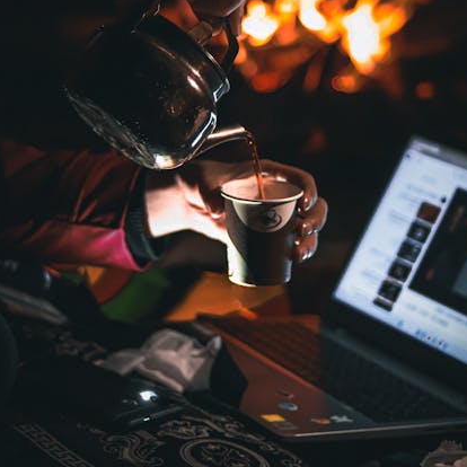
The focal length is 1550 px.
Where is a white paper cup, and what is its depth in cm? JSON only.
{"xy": [260, 230], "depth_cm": 133.1}
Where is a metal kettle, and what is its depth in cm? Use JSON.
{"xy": [152, 90], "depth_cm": 122.9}
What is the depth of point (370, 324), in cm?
166.5
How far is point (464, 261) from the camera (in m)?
1.60
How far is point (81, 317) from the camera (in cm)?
160.4
